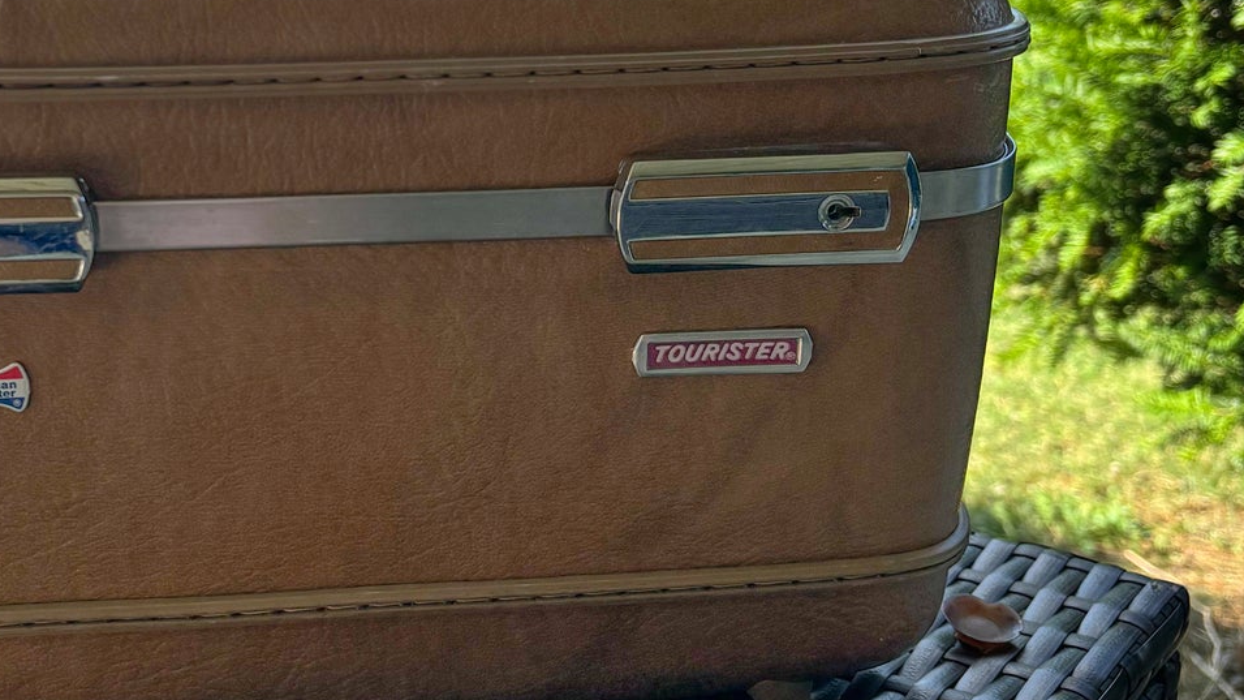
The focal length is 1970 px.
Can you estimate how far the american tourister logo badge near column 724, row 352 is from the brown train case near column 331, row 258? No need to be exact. 10cm
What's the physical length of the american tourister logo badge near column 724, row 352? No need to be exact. 5cm
